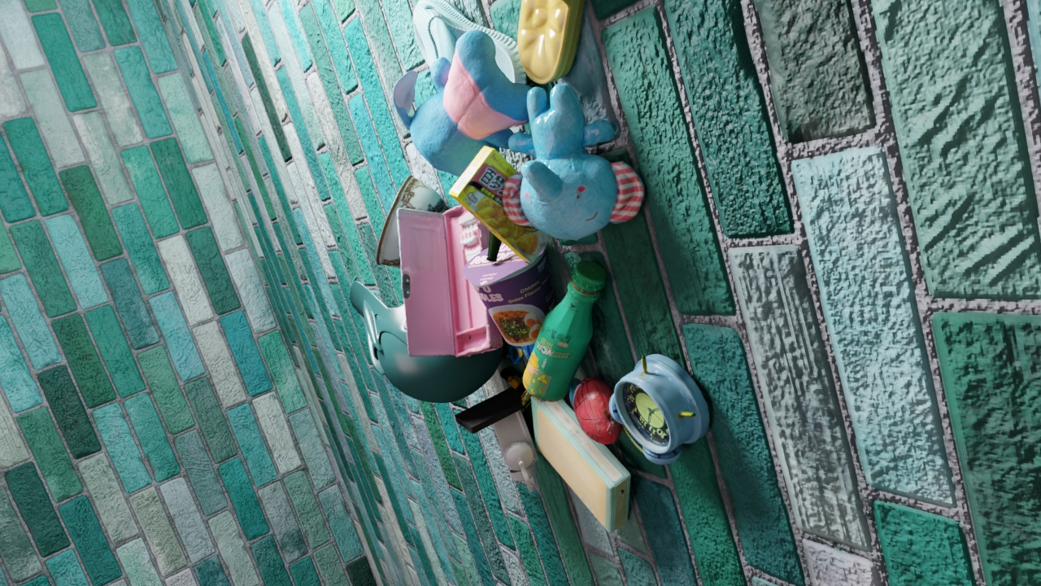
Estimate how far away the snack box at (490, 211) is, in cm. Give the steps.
Opposite edges: (466, 167), (548, 242)
Physical size across the view ≈ 14.0 cm
Size in the image = √((548 - 466)² + (242 - 167)²) = 111 px
Focal length ≈ 750 px
Distance from the camera = focal length · physical size / size in the image = 750 · 14.0 / 111 = 94.6 cm
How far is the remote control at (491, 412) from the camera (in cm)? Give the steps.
Opposite edges: (460, 425), (527, 392)
Physical size across the view ≈ 12.1 cm
Size in the image = √((527 - 460)² + (425 - 392)²) = 75 px
Distance from the camera = focal length · physical size / size in the image = 750 · 12.1 / 75 = 121.0 cm
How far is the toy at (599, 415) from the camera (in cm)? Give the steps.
Opposite edges: (587, 377), (604, 445)
Physical size across the view ≈ 9.7 cm
Size in the image = √((604 - 587)² + (445 - 377)²) = 70 px
Distance from the camera = focal length · physical size / size in the image = 750 · 9.7 / 70 = 103.9 cm
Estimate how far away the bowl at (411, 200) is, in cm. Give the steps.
Opposite edges: (437, 192), (376, 263)
Physical size across the view ≈ 15.6 cm
Size in the image = √((437 - 376)² + (263 - 192)²) = 94 px
Distance from the camera = focal length · physical size / size in the image = 750 · 15.6 / 94 = 124.5 cm
